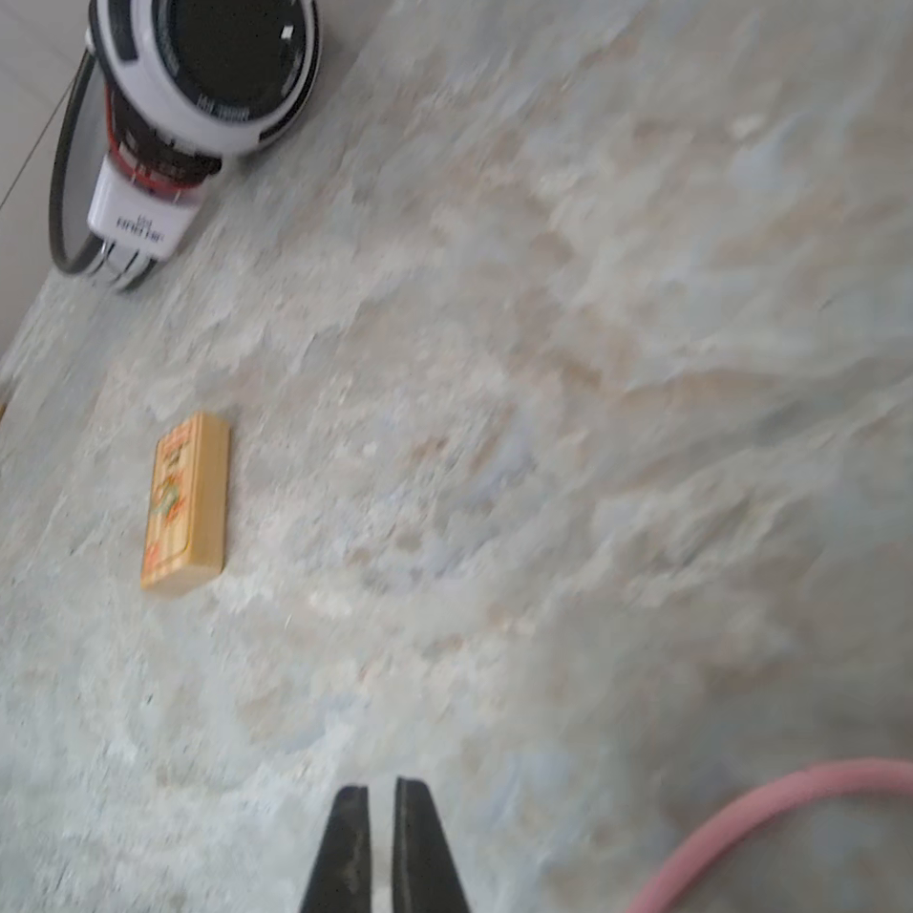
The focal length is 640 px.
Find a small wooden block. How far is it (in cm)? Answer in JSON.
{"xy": [182, 556], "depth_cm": 21.3}
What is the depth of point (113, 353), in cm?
36.4
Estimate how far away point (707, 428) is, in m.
0.132
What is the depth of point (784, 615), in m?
0.111
